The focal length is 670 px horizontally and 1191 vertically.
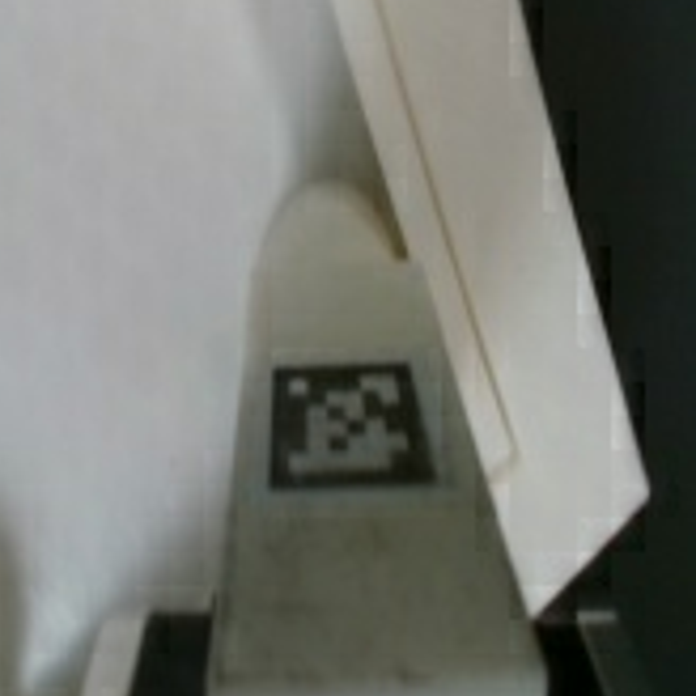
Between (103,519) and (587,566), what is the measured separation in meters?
0.124

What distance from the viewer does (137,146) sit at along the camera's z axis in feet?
0.476

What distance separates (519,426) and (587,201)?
42 millimetres

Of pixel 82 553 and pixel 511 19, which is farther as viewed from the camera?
pixel 82 553

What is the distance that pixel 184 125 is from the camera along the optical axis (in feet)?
0.476

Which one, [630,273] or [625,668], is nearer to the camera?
[625,668]

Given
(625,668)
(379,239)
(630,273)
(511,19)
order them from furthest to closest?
(630,273) > (379,239) > (511,19) > (625,668)

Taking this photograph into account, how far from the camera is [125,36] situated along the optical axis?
14.0 centimetres

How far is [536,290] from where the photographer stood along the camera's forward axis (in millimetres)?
131

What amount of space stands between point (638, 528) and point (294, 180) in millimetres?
103

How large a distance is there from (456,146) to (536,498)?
4.5cm

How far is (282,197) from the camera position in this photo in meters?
0.151

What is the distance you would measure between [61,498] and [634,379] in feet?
0.464

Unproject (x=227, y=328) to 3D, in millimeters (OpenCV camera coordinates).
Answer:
(-28, -3, 156)

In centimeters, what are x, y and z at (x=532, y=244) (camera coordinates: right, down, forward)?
(3.5, -1.1, 12.9)

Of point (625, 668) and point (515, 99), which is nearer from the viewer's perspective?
point (625, 668)

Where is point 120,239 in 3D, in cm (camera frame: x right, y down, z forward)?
(-5.1, -1.4, 14.9)

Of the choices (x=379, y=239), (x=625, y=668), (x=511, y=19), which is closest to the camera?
(x=625, y=668)

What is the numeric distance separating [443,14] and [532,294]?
0.035m

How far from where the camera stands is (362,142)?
15.0 centimetres

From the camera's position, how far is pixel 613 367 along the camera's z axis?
0.136 metres

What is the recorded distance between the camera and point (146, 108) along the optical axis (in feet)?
0.470

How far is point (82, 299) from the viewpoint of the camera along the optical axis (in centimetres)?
15.1
